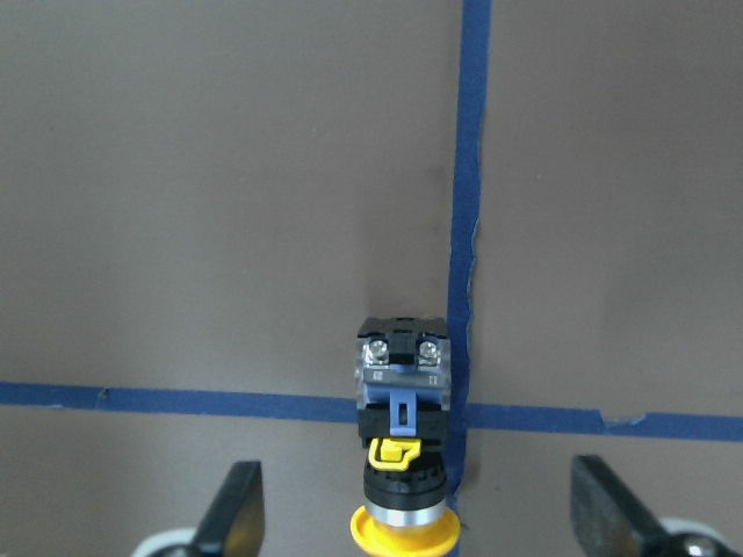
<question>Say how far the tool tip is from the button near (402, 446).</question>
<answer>1.3 centimeters.</answer>
